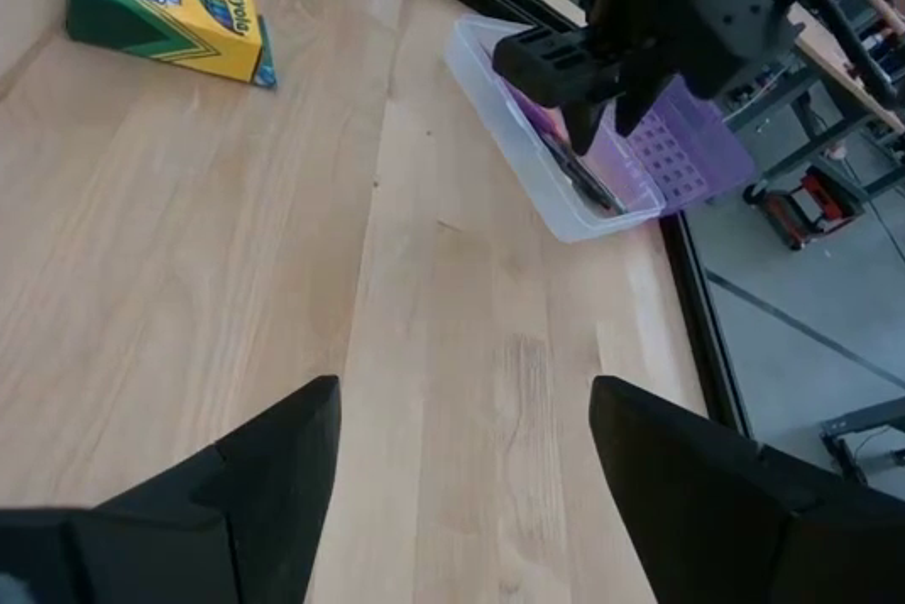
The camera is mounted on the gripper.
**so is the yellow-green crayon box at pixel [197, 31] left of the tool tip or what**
Yes.

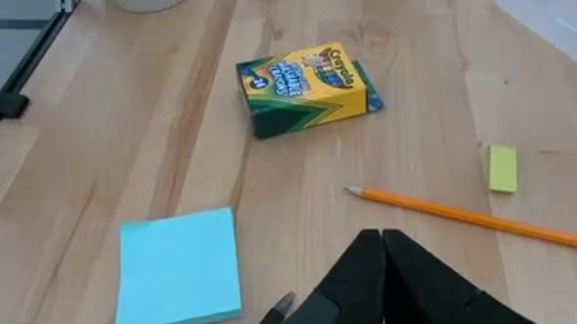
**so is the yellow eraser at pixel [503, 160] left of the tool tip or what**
No.

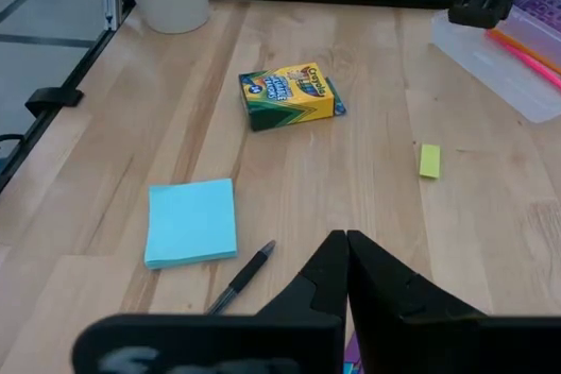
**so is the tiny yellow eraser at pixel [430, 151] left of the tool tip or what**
No.

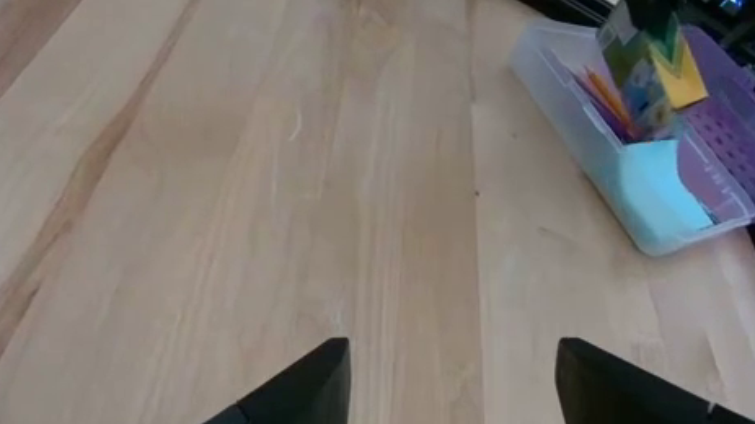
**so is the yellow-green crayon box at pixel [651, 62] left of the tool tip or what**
No.

